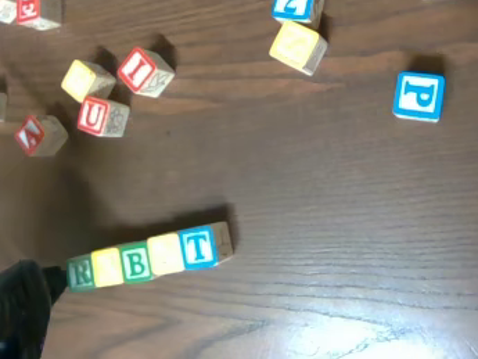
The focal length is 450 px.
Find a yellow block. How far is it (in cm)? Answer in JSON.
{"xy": [104, 258], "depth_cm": 38.3}
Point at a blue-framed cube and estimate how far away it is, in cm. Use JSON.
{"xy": [419, 101], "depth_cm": 30.0}
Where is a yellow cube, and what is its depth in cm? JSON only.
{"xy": [298, 50], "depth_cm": 33.5}
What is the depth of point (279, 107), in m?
0.368
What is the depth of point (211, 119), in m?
0.389
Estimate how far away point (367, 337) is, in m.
0.328
